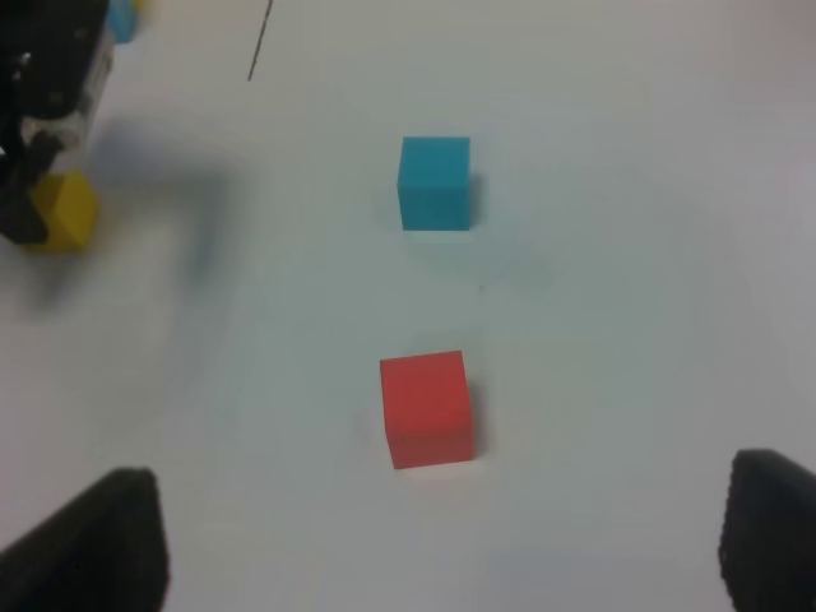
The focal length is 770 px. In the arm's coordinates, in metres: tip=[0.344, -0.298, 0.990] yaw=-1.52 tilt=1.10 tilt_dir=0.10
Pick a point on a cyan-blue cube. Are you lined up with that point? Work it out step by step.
Cyan-blue cube: pixel (434, 182)
Where the gripper would land if lowered straight down: below the image
Offset right in the image ≈ 0.005 m
Offset up in the image ≈ 0.285 m
Image right, in the arm's axes = (cos(yaw), sin(yaw)) = (cos(-1.52), sin(-1.52)) = (0.051, -0.999)
Image up, in the arm's axes = (-sin(yaw), cos(yaw)) = (0.999, 0.051)
Move = offset right × image right + offset up × image up = 0.005 × (0.051, -0.999) + 0.285 × (0.999, 0.051) = (0.285, 0.010) m
Target = tip + move = (0.344, -0.298) + (0.285, 0.010) = (0.629, -0.288) m
Length of the move = √(0.285² + 0.010²) = 0.285 m
Lined up (within 0.02 m)? 0.285 ≥ 0.02, so no
